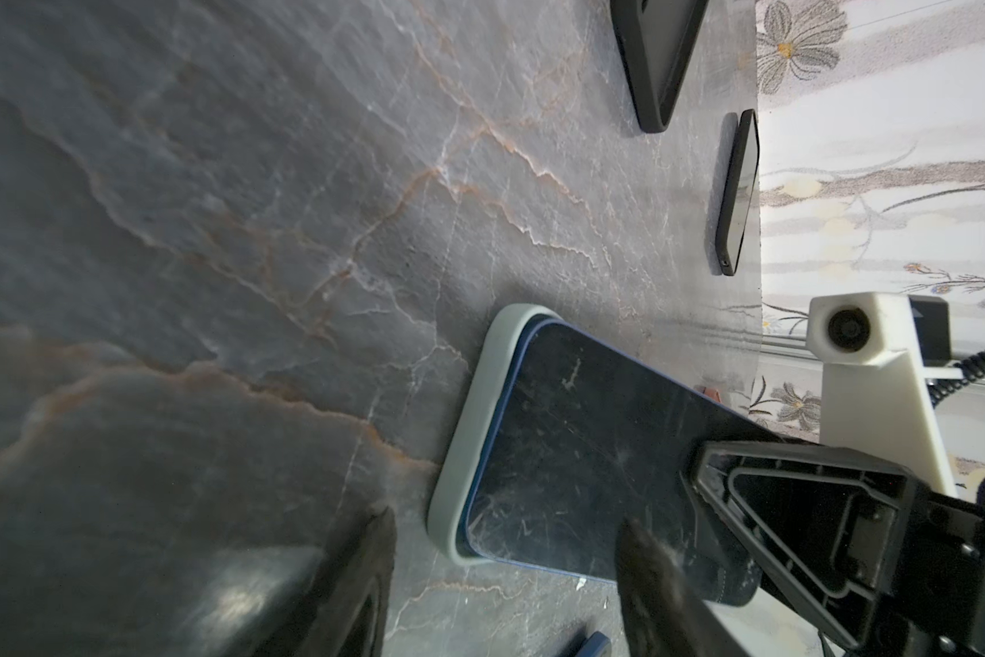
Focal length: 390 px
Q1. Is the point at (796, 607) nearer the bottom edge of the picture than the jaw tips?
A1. Yes.

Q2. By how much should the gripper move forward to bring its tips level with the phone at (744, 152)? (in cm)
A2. Estimated 33.5 centimetres.

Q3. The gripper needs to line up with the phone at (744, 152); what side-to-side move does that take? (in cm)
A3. 24.4 centimetres to the right or so.

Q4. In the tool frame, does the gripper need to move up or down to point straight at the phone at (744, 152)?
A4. Move the gripper up.

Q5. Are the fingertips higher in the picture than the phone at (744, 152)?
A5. No.

